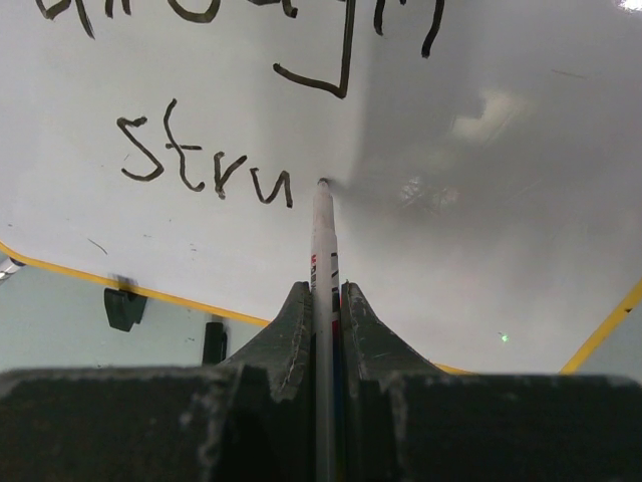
* **measured depth of the thin white marker at column 322, row 236:** 15.4 cm
* **measured depth of pixel column 52, row 38:** 17.0 cm
* **measured depth of pixel column 472, row 322:** 21.5 cm
* **measured depth of pixel column 127, row 318:** 26.6 cm
* **measured depth of pixel column 254, row 222:** 20.8 cm
* **measured depth of pixel column 558, row 279:** 18.6 cm
* **measured depth of pixel column 174, row 258:** 24.0 cm
